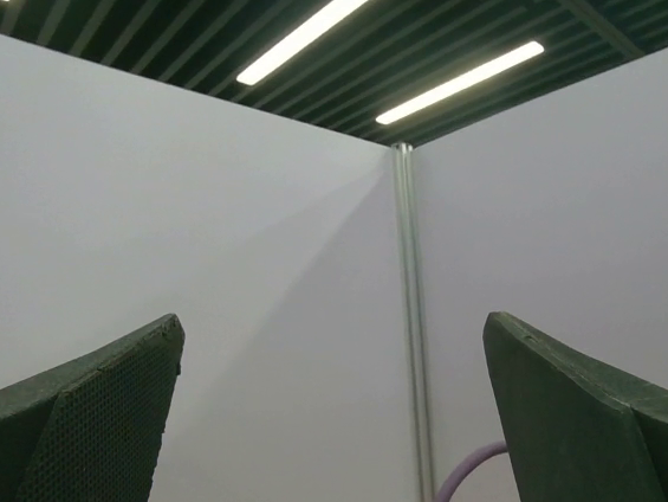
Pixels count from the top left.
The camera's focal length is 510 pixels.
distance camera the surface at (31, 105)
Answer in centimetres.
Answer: Around 63.9 centimetres.
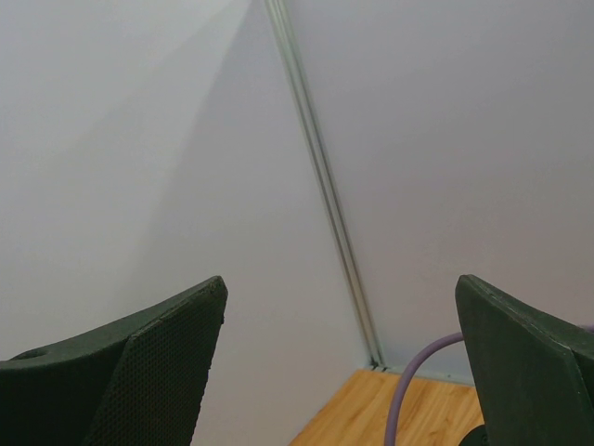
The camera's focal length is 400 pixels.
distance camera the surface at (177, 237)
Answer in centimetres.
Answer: Around 68.3 centimetres.
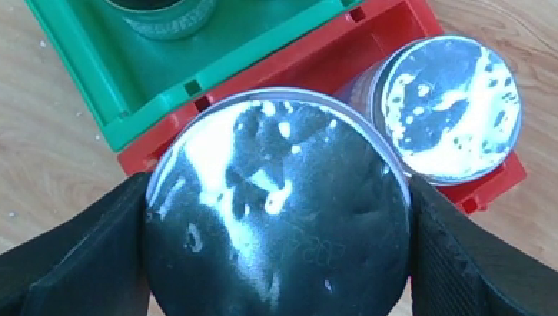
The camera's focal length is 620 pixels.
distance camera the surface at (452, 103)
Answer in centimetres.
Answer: Around 23.0 centimetres.
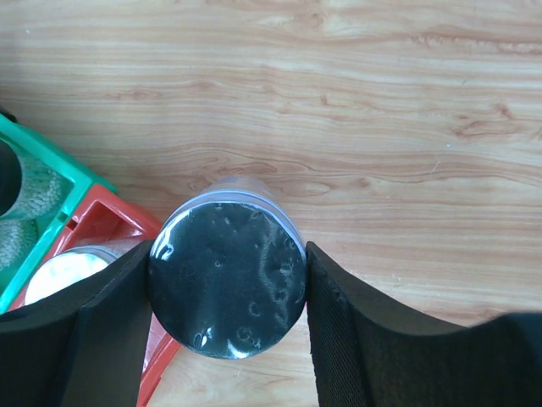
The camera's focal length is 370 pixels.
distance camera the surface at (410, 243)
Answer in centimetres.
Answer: Around 33.8 centimetres.
